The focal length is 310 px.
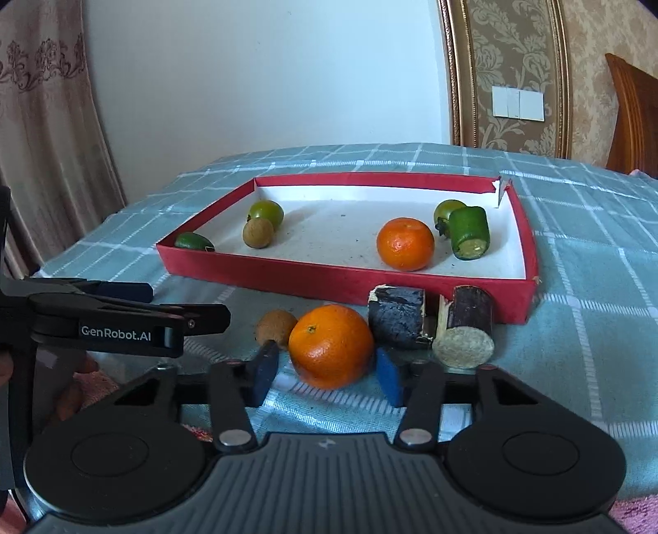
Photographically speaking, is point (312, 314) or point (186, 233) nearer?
point (312, 314)

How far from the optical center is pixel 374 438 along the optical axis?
0.184 feet

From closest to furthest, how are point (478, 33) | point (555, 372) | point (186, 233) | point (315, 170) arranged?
point (555, 372) → point (186, 233) → point (315, 170) → point (478, 33)

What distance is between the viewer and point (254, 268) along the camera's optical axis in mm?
218

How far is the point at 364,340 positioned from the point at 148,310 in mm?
103

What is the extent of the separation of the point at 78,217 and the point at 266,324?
3.709ft

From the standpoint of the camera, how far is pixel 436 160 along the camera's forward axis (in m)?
0.47

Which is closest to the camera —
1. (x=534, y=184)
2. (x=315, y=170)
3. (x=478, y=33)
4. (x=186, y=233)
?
(x=186, y=233)

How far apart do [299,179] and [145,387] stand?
0.34 metres

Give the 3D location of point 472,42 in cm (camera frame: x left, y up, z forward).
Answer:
(-38.3, 60.7, 56.5)

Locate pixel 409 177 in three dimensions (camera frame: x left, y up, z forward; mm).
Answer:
(-92, 107, 321)

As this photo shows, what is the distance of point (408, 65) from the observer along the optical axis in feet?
2.31

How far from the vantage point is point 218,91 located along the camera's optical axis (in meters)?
0.81

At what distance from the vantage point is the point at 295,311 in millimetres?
210

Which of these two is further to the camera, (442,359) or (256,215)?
(256,215)

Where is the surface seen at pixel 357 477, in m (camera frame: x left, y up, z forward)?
(-0.006, -0.036, 0.045)

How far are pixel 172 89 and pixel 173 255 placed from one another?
906mm

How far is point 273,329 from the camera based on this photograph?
170 mm

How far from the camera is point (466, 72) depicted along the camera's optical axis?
0.61 metres

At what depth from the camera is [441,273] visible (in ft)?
0.72

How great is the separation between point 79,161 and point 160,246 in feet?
3.36

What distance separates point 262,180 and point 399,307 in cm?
30.4

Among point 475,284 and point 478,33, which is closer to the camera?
point 475,284
